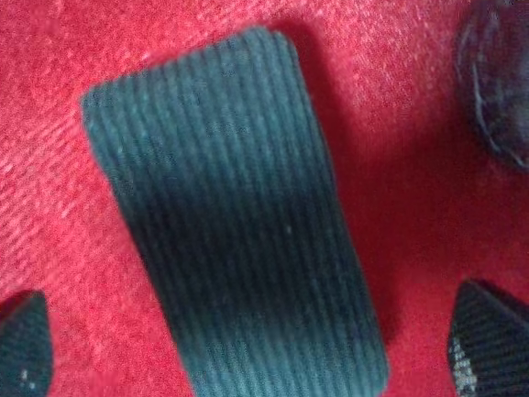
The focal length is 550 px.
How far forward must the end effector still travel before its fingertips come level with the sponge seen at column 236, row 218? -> 20 millimetres
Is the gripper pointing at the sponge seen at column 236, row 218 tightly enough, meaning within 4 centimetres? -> yes
